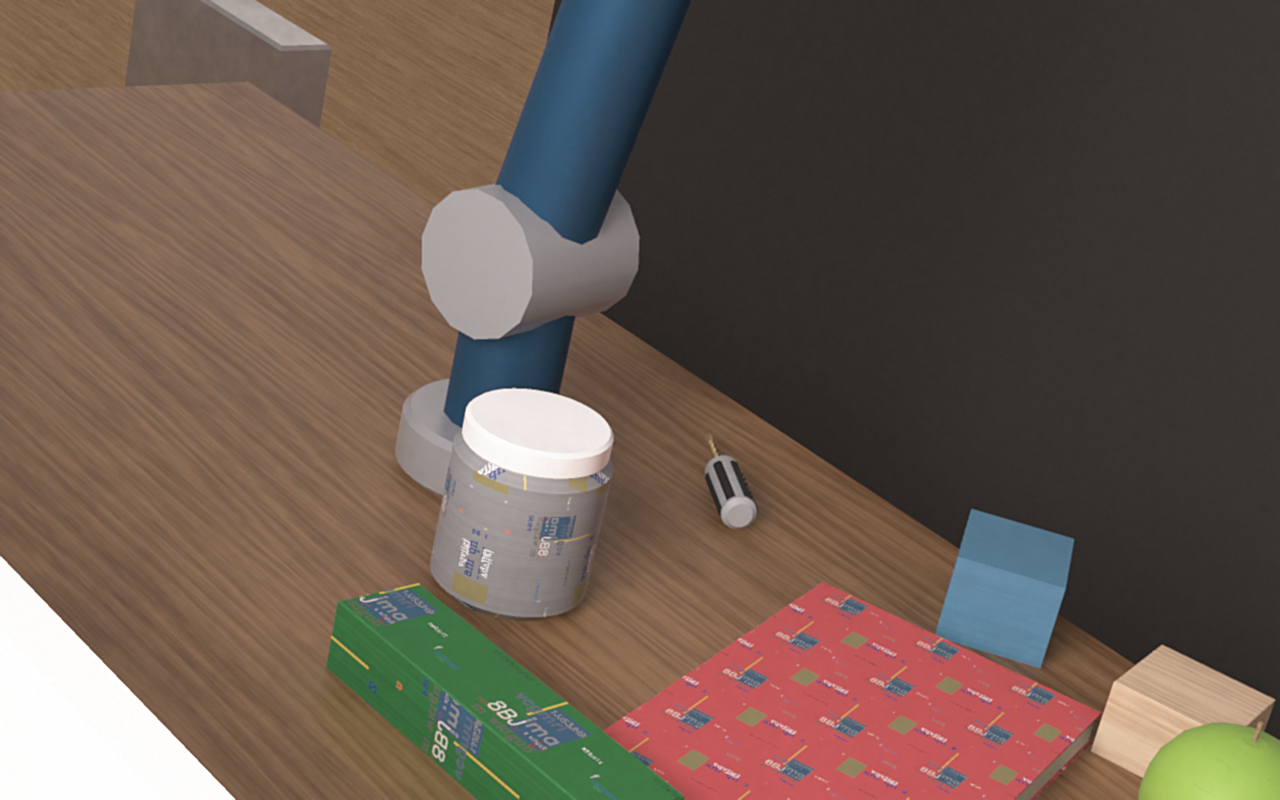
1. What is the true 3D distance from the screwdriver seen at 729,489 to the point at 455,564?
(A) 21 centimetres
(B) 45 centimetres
(A)
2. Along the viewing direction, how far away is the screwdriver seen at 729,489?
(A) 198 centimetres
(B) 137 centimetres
(B)
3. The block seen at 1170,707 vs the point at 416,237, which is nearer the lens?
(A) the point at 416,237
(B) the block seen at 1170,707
(B)
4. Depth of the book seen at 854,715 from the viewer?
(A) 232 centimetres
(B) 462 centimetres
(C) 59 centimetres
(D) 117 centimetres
(D)
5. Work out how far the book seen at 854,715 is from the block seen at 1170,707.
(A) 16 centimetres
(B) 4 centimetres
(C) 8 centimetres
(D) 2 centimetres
(A)
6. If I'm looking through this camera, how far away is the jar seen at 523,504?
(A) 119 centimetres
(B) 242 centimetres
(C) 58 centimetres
(A)
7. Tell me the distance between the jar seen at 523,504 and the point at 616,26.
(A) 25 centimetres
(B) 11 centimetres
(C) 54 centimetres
(A)
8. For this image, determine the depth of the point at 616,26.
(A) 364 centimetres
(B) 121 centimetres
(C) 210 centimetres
(B)
